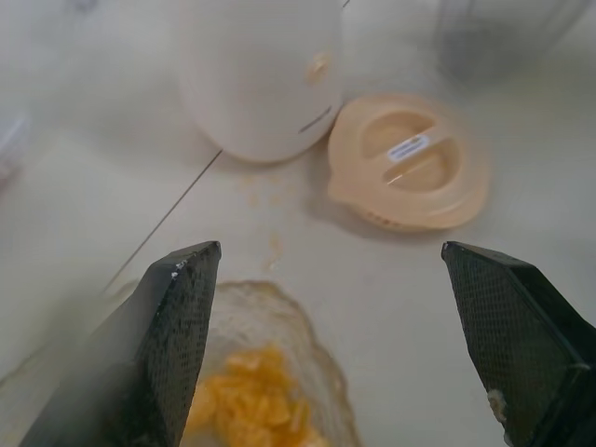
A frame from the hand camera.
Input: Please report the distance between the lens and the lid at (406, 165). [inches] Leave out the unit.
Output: 10.9
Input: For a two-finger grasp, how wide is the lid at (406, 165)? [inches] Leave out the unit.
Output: 4.9
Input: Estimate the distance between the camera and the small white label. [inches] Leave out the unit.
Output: 11.0
